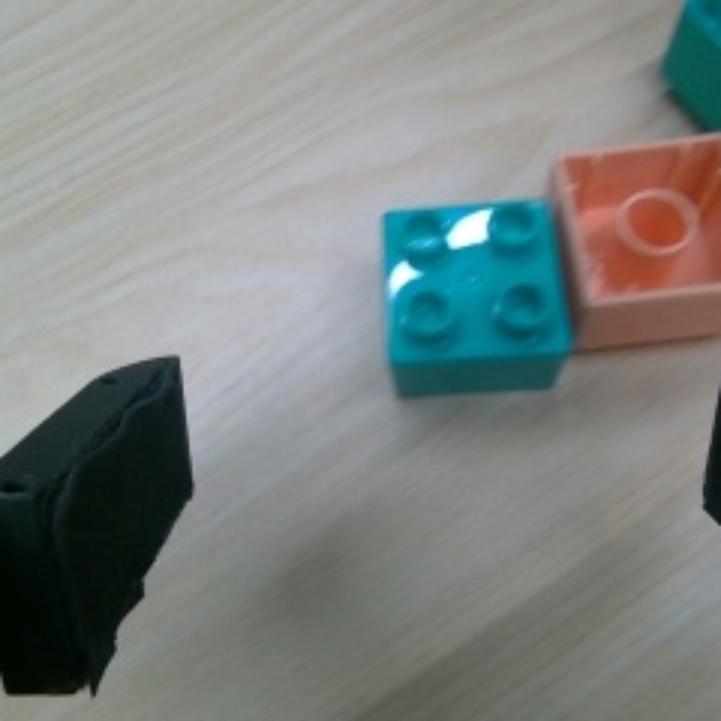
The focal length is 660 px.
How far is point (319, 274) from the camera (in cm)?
14.4
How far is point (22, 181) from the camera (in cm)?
16.3
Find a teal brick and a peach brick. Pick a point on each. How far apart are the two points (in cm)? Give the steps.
Teal brick: pixel (476, 298), depth ≈ 11.7 cm
Peach brick: pixel (668, 235), depth ≈ 11.8 cm
Difference in the image plane ≈ 3.7 cm
Depth difference = 11.8 - 11.7 = 0.1 cm
Total distance = sqrt(difference in the image plane^2 + depth difference^2) = sqrt(3.7^2 + 0.1^2) = 3.7 cm
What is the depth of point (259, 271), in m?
0.146
